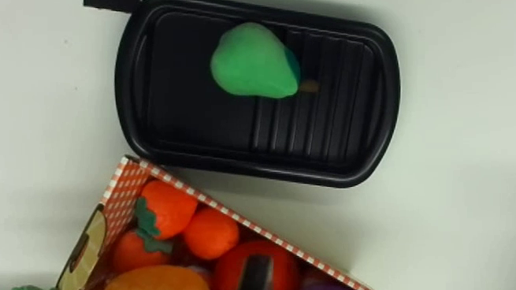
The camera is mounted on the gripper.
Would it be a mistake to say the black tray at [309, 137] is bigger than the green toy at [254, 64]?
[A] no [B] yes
[A]
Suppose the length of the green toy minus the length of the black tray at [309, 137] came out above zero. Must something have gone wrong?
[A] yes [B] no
[A]
